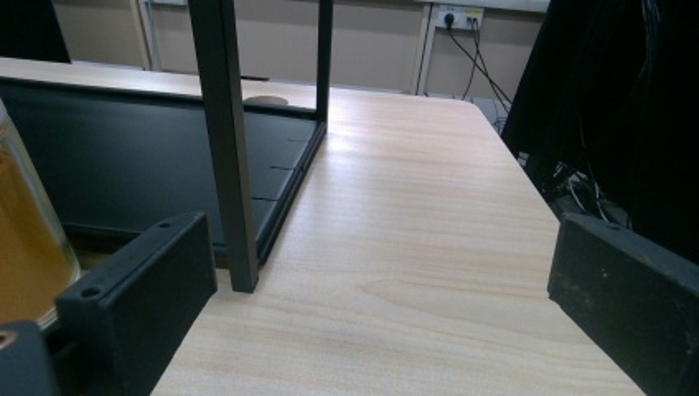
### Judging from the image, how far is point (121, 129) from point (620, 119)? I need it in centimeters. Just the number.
76.0

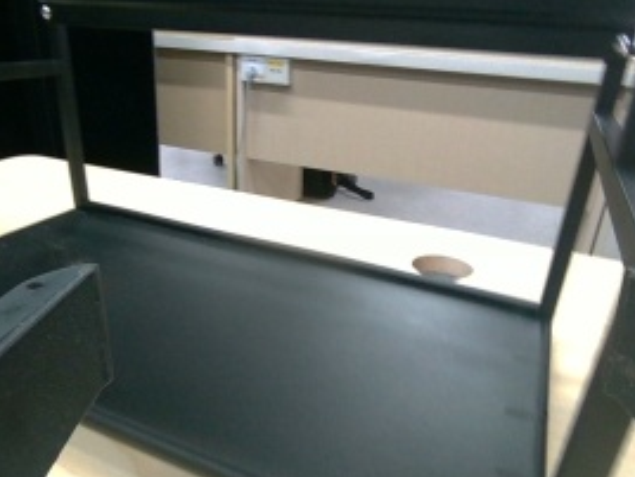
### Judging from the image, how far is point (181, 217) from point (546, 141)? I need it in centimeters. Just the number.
71.4

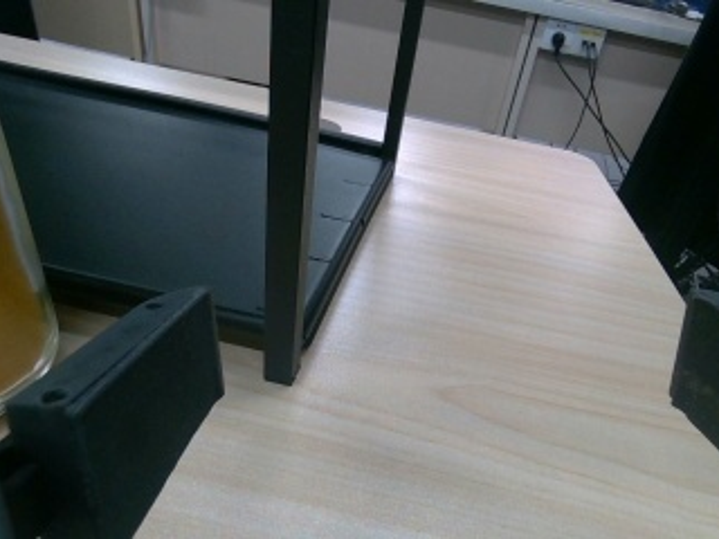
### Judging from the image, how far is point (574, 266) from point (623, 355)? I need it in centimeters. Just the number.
5.9

